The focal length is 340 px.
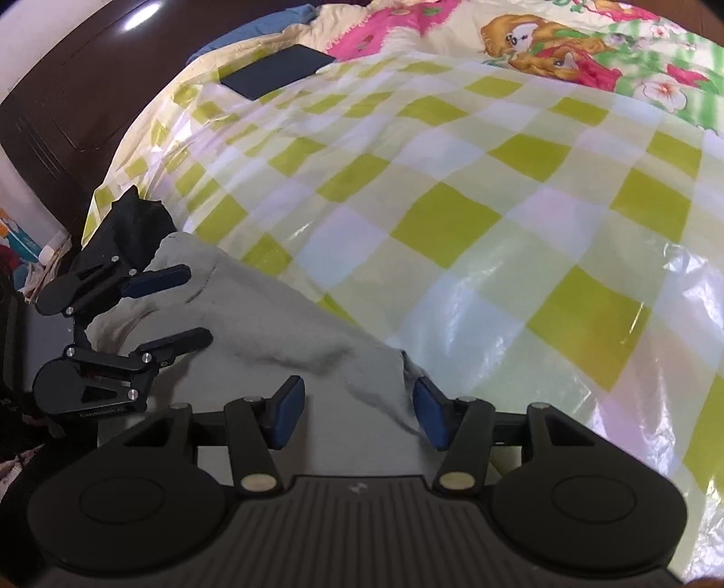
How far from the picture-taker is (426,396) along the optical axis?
113 millimetres

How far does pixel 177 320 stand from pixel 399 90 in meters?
0.356

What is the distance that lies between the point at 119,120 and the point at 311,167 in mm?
802

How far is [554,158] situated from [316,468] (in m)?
0.272

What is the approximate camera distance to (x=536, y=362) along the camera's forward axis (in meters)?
0.148

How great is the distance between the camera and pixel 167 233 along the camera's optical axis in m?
0.367

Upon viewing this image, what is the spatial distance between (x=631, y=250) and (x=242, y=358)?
24.5 cm

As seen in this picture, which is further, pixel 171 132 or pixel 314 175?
pixel 171 132

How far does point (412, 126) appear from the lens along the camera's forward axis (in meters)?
0.286

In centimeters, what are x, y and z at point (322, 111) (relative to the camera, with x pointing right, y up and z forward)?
(-5.8, 27.5, 41.3)

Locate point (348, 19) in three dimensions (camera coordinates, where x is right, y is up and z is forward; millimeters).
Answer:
(-41, 767, 654)

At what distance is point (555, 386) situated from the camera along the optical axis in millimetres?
139

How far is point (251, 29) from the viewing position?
62.7 centimetres

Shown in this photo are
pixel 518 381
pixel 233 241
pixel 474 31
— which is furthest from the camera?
pixel 474 31

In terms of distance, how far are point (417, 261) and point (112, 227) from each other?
0.465 meters

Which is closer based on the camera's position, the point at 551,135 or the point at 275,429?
the point at 275,429

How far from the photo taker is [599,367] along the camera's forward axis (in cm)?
13.4

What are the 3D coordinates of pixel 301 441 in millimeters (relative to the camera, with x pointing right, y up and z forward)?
(-30, -63, 149)

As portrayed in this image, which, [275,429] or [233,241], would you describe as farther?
[233,241]

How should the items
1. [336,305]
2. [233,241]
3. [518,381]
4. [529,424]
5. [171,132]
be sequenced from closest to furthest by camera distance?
[529,424] → [518,381] → [336,305] → [233,241] → [171,132]

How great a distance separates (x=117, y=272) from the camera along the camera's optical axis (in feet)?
0.702

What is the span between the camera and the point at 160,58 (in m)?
0.634
